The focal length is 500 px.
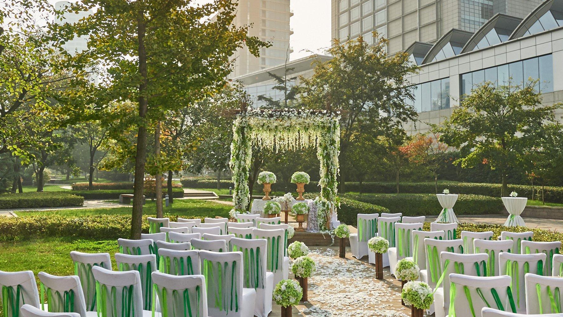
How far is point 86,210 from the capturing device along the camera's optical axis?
20749mm

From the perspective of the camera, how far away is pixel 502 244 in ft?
21.3

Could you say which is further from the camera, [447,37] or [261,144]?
[447,37]

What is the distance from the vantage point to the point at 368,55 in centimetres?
2571

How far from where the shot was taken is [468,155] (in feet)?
74.3

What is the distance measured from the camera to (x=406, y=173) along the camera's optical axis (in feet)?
103

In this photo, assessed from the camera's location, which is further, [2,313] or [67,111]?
[67,111]

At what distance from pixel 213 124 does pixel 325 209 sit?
49.9 feet

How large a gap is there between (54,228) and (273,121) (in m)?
6.93

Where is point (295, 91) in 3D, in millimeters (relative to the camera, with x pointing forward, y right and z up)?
(29849, 825, 4113)

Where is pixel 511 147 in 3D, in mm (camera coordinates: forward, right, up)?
(21418, 9646, 532)

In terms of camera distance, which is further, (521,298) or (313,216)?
(313,216)

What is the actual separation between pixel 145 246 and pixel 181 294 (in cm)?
200

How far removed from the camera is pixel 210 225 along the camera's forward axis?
29.3 feet

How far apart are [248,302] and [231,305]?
1.55ft

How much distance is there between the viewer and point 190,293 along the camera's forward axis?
453 centimetres

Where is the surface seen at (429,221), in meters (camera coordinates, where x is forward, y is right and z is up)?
(17.56, 5.00, -2.04)

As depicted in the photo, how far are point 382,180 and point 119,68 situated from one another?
22.6 meters

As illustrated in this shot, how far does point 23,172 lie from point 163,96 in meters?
31.3

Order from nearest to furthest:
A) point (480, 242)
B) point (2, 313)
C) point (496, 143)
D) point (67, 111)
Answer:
1. point (2, 313)
2. point (480, 242)
3. point (67, 111)
4. point (496, 143)

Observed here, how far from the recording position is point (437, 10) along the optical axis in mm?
48961

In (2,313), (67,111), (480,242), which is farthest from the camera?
(67,111)

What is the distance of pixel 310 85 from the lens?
27.1 metres
